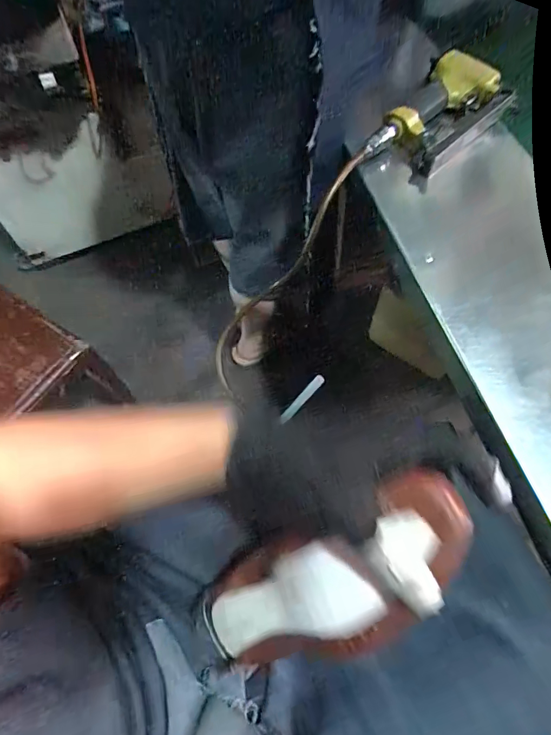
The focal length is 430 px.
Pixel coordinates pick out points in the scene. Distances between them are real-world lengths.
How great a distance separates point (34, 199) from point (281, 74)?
104.2 centimetres

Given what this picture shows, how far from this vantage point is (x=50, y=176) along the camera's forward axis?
1168 millimetres

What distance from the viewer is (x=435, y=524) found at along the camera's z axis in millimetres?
248

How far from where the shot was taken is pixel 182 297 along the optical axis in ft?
4.827

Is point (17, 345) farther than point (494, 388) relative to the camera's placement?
Yes

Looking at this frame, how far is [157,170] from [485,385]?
110.2 centimetres

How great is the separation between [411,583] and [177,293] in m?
1.357

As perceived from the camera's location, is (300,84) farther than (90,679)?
Yes

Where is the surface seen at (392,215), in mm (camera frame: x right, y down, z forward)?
(166, -215, 607)

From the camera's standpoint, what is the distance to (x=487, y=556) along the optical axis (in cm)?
37.2

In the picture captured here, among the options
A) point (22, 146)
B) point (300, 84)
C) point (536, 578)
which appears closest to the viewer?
point (536, 578)

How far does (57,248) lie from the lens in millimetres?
1368

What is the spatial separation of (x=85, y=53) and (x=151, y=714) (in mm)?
946

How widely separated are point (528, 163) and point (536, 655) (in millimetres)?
627

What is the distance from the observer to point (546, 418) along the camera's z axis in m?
0.400

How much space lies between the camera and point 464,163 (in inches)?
23.16

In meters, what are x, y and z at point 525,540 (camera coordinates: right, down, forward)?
(0.214, 0.148, 0.366)

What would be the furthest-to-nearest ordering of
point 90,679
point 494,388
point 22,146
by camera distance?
point 22,146 → point 494,388 → point 90,679

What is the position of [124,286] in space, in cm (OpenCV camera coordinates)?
(-52.7, -28.4, 149.0)

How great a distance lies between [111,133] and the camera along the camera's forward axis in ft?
3.416

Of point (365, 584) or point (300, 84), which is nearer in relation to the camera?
point (365, 584)

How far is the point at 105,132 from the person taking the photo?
41.94 inches

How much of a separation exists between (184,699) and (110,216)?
1.346 m
